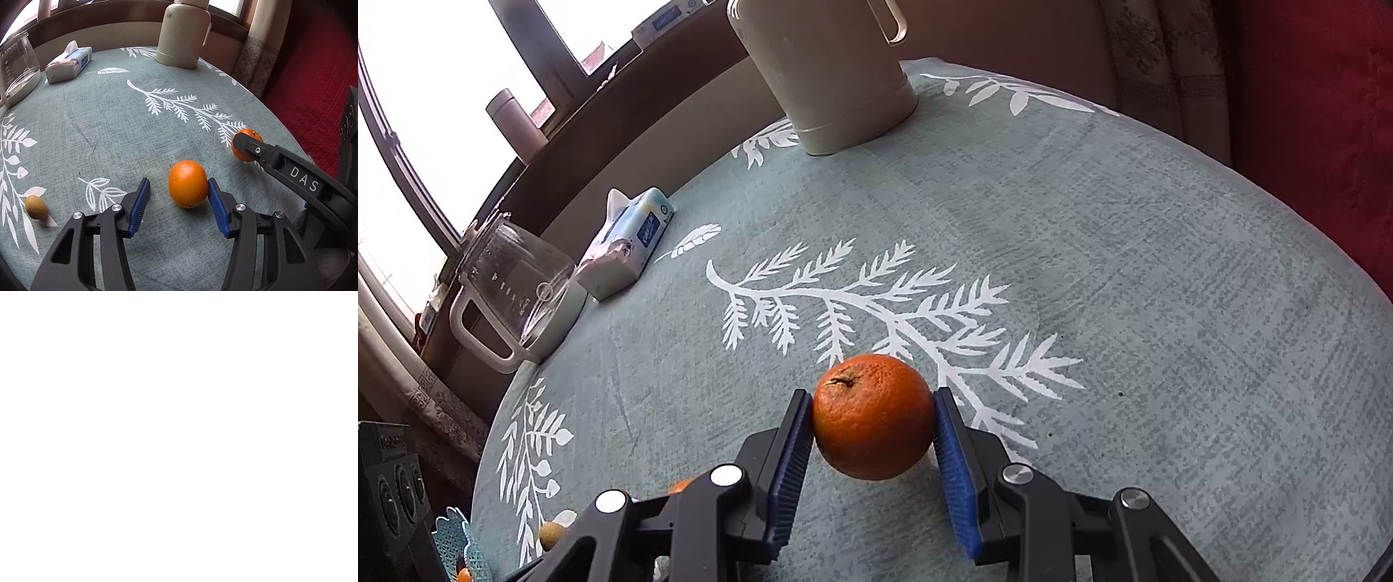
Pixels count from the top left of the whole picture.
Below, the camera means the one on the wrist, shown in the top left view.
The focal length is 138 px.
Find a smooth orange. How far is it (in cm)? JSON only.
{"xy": [188, 183], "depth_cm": 10.5}
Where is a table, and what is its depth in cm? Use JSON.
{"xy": [112, 125], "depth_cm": 16.2}
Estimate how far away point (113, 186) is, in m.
0.12
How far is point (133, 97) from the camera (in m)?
0.20
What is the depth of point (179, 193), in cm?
10.5
